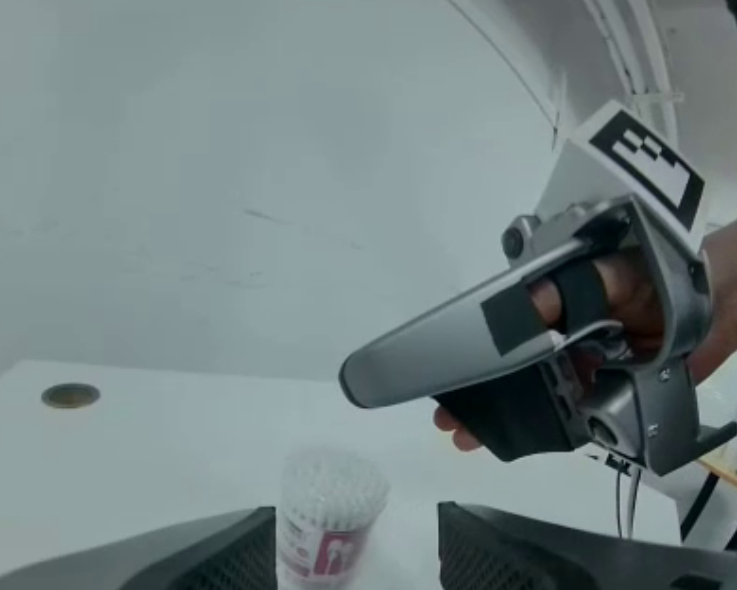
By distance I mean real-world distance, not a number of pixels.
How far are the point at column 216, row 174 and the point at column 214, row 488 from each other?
60.4 cm.
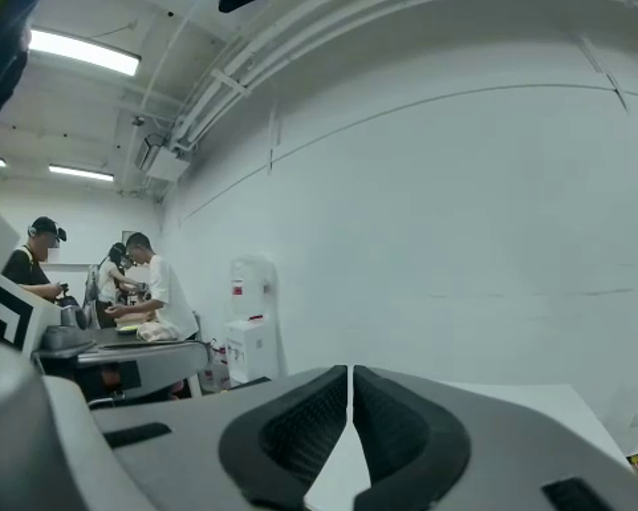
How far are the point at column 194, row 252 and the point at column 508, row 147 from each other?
333.3 cm.
